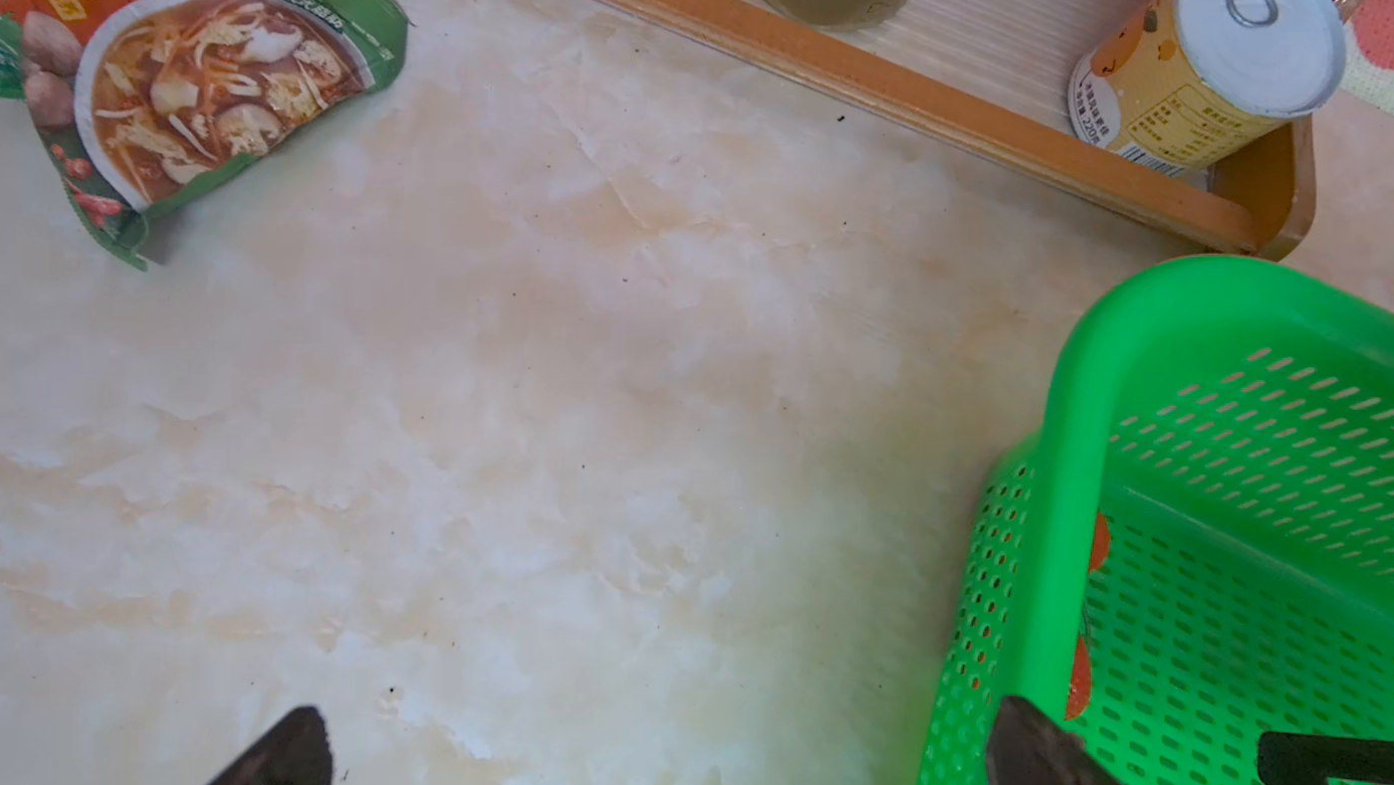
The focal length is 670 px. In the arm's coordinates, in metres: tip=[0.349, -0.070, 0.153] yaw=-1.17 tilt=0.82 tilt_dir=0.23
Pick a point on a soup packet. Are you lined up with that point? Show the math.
Soup packet: pixel (183, 34)
Spot straight below the gripper: (579, 658)
Error right in the picture ≈ -0.155 m
Error up in the picture ≈ 0.206 m
Picture right, in the arm's axes = (cos(yaw), sin(yaw)) = (cos(-1.17), sin(-1.17)) = (0.390, -0.921)
Picture up, in the arm's axes = (-sin(yaw), cos(yaw)) = (0.921, 0.390)
Move = error right × picture right + error up × picture up = -0.155 × (0.390, -0.921) + 0.206 × (0.921, 0.390) = (0.129, 0.223) m
Goal = tip + move = (0.349, -0.070) + (0.129, 0.223) = (0.478, 0.153) m
Distance to move = √(0.129² + 0.223²) = 0.258 m
Lined up (within 0.02 m)? 0.258 ≥ 0.02, so no
